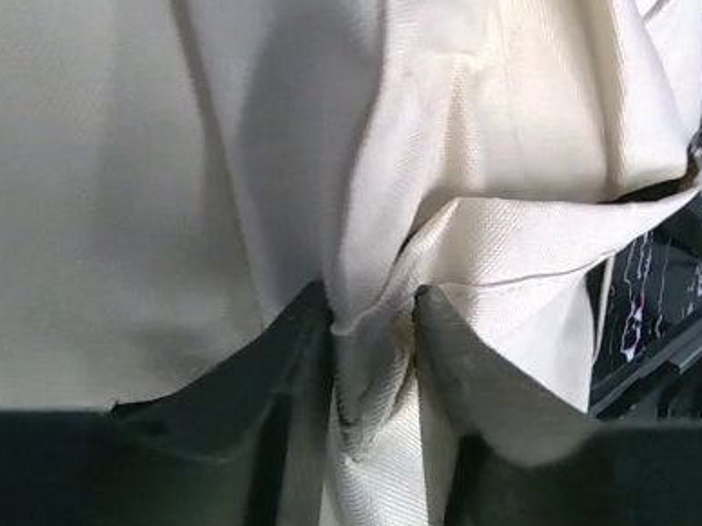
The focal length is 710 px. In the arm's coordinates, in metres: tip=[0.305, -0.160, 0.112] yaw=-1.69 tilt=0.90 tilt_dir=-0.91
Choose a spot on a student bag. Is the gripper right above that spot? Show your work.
Student bag: at (71, 38)
Going straight down, the gripper lands at: (372, 299)
Offset right in the picture ≈ -0.034 m
Offset up in the picture ≈ 0.051 m
Picture right, in the arm's axes = (cos(yaw), sin(yaw)) = (cos(-1.69), sin(-1.69)) = (-0.119, -0.993)
Picture up, in the arm's axes = (-sin(yaw), cos(yaw)) = (0.993, -0.119)
Move = offset right * picture right + offset up * picture up = -0.034 * (-0.119, -0.993) + 0.051 * (0.993, -0.119) = (0.055, 0.028) m
Target = tip + move = (0.305, -0.160) + (0.055, 0.028) = (0.360, -0.132) m
Length of the move = sqrt(0.055^2 + 0.028^2) = 0.062 m
Lined up (within 0.02 m)? 0.062 >= 0.02, so no
